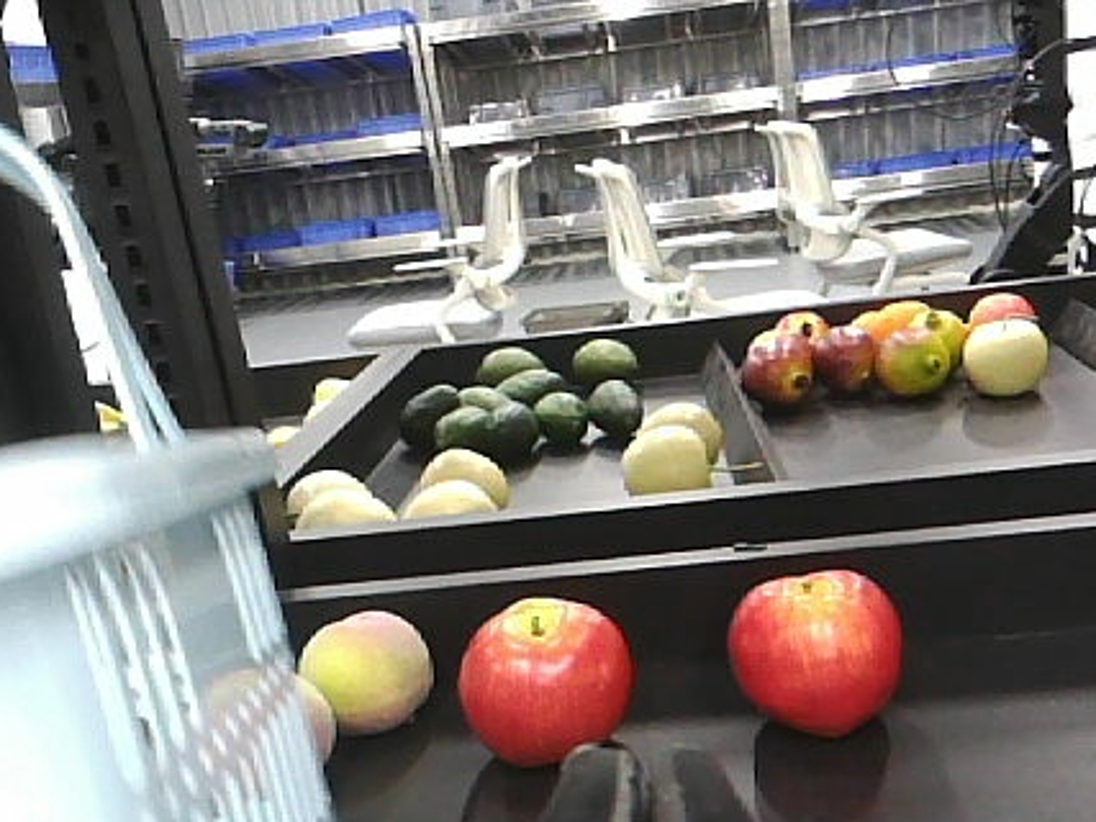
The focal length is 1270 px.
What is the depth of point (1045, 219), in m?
2.340
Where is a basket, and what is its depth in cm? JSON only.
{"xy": [75, 807], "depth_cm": 30.5}
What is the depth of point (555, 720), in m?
0.687
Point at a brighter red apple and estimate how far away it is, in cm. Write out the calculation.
Pixel: (812, 635)
Endpoints: (730, 653), (899, 653)
Span in pixels = 899 - 730 = 169 px
True span ≈ 9.3 cm
Distance from the camera = focal length · true span / span in pixels = 1270 · 9.3 / 169 = 69.9 cm
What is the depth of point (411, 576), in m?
0.931
